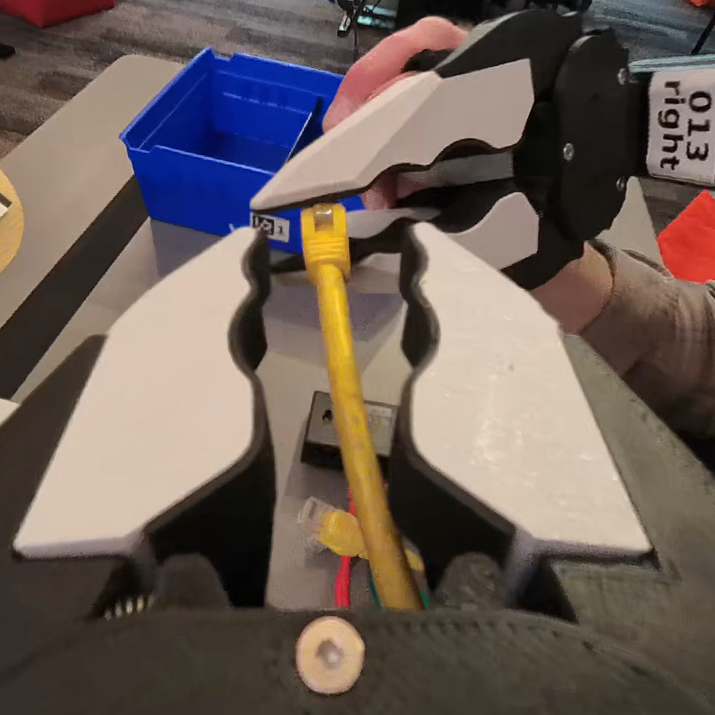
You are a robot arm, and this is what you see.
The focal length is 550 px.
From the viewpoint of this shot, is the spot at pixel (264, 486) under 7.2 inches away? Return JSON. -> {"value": true}
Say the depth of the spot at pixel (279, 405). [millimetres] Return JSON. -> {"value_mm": 450}
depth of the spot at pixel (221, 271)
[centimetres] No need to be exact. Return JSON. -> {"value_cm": 11}
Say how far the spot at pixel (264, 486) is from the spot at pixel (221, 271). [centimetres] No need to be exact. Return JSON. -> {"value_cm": 5}
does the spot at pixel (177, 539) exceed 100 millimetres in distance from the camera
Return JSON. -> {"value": false}
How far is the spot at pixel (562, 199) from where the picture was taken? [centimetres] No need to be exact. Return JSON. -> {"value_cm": 19}
